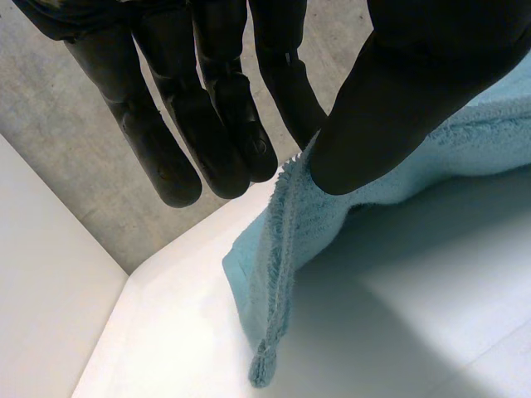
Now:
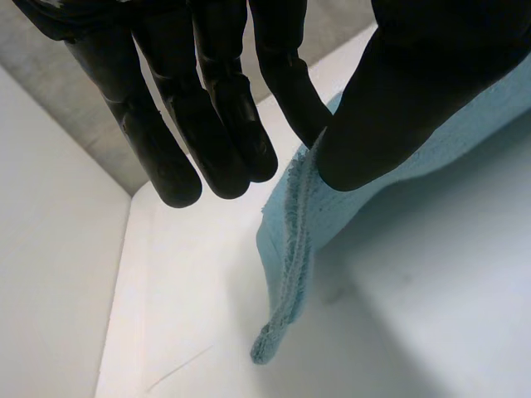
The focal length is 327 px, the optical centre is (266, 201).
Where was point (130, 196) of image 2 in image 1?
[127, 275]
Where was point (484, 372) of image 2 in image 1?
out of view
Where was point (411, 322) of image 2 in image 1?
out of view
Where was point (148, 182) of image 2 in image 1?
[149, 259]
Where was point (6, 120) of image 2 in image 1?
out of view
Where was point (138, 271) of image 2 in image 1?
[100, 383]
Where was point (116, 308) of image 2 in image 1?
out of view
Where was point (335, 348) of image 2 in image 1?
out of view
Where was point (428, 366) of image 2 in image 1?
out of view
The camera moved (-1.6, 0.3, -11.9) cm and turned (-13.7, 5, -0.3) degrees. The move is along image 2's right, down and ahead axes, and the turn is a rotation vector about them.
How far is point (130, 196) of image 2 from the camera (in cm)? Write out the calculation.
Same point in image 1: (127, 275)
Lens distortion: small
With the camera's turn undone = (127, 275) rotated by (13.7, -5, 0.3) degrees = (96, 196)
Parallax in x = 96 - 130 = -34 px
Pixels from centre = 96 - 266 = -170 px
Depth = (focal length * move right - pixels from centre * move ahead) / parallax = (327 * (-1.6) - (-170) * (-11.9)) / (-34) = (-523.2 - 2023) / (-34) = -2546.2 / (-34) = 74.9 cm
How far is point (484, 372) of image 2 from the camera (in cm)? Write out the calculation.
Same point in image 1: out of view, so can't triangulate
Depth by eye ≈ 17.3 cm
